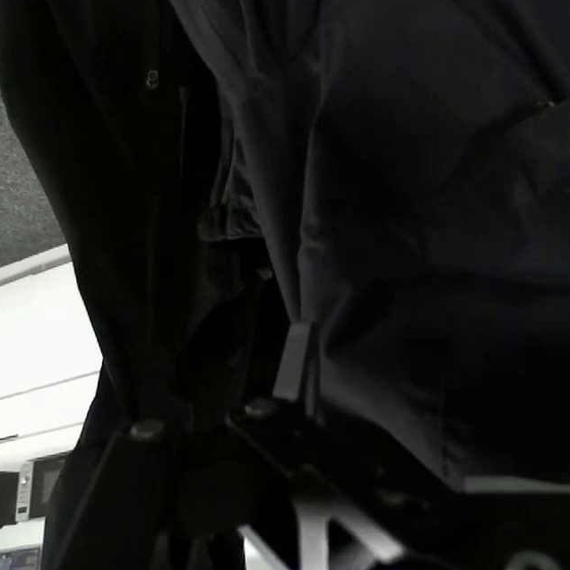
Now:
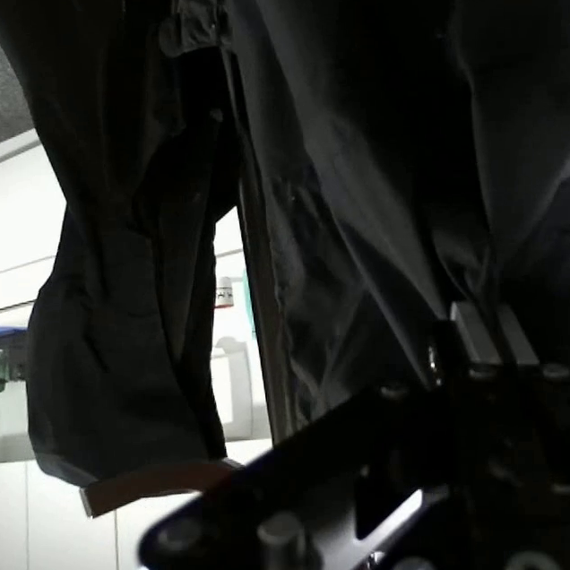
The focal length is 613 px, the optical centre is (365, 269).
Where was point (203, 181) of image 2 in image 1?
[246, 343]
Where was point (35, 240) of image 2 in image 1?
[9, 374]
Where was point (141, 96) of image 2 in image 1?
[193, 258]
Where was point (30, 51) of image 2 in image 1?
[80, 211]
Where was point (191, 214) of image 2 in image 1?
[234, 378]
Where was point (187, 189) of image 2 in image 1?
[232, 351]
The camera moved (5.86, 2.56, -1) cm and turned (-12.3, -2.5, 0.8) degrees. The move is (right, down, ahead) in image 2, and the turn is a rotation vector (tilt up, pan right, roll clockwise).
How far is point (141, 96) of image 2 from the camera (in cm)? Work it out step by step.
In image 1: (193, 258)
Lens distortion: small
With the camera's turn undone = (193, 258) rotated by (12.3, 2.5, -0.8) degrees = (216, 127)
Disparity in x = 216 - 141 = 75 px
Pixels from centre = 216 - 365 = -149 px
Depth = (focal length * move right - pixels from centre * move ahead) / disparity = (613 * 5.86 - (-149) * (-1)) / 75 = (3592.18 - 149) / 75 = 3443.18 / 75 = 45.9 cm
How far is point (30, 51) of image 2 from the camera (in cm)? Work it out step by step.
In image 1: (80, 211)
Lens distortion: small
With the camera's turn undone = (80, 211) rotated by (12.3, 2.5, -0.8) degrees = (99, 80)
Disparity in x = 99 - 30 = 69 px
Pixels from centre = 99 - 365 = -266 px
Depth = (focal length * move right - pixels from centre * move ahead) / disparity = (613 * 5.86 - (-266) * (-1)) / 69 = (3592.18 - 266) / 69 = 3326.18 / 69 = 48.2 cm
